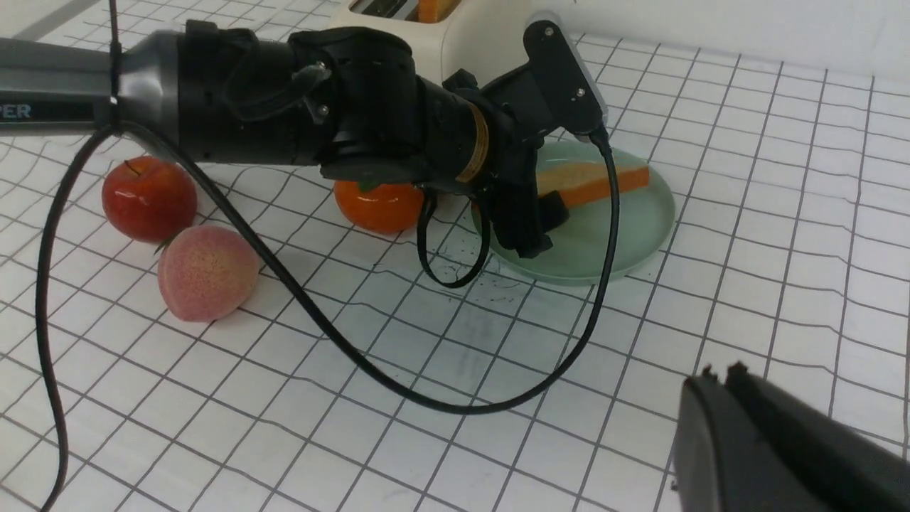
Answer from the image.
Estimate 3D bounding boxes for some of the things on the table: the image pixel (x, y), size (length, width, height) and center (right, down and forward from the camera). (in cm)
peach: [206, 272], [7.7, 5.2, 7.3], [-20.0, 2.3, 54.3] cm

